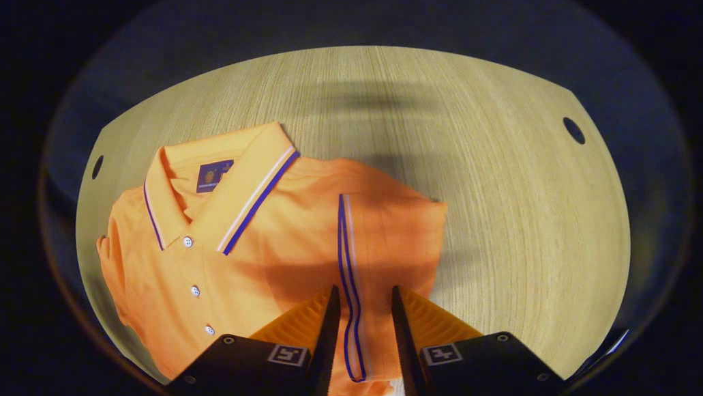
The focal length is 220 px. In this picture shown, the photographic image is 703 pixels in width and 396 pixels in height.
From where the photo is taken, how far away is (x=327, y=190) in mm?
163

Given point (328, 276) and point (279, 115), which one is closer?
point (328, 276)

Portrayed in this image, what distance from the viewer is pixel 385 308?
0.441 feet

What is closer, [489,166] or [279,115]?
[489,166]

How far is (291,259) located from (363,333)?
0.263 feet

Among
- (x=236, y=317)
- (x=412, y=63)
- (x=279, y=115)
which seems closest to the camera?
(x=236, y=317)

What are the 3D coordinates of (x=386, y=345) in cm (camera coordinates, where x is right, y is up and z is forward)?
(2.5, -12.2, 12.4)

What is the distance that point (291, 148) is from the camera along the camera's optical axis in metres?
0.169

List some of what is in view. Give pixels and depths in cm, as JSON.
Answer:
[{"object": "collar", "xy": [223, 189], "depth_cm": 15.2}, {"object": "pale wooden worktop", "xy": [510, 195], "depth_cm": 16.1}, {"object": "striped sleeve cuff", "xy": [348, 278], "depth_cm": 14.2}]

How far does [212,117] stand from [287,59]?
0.132 metres

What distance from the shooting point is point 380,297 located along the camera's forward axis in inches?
5.39

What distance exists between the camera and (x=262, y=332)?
0.081 m

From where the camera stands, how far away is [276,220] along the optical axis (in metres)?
0.151

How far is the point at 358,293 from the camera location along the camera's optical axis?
0.453 ft

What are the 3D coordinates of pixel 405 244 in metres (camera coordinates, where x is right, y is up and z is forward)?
(0.038, -0.038, 0.148)

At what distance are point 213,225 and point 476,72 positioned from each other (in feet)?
1.205

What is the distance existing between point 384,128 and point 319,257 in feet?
0.440

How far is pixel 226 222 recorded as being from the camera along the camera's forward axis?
0.144 m
